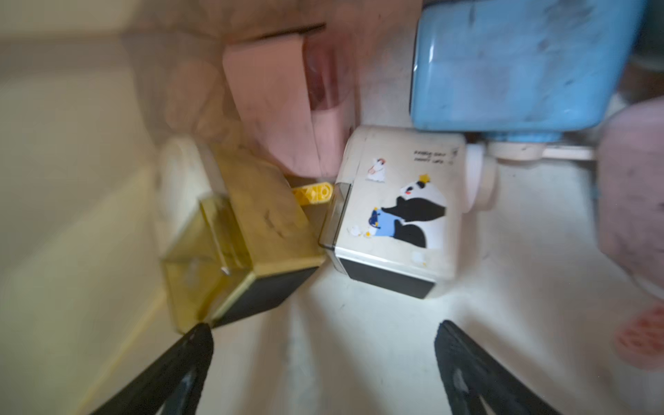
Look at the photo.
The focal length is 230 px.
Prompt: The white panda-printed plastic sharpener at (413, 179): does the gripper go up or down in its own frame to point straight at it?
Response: up

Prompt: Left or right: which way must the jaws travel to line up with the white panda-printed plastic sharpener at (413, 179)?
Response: right

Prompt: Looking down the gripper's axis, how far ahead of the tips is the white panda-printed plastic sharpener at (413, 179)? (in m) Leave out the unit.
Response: 0.050

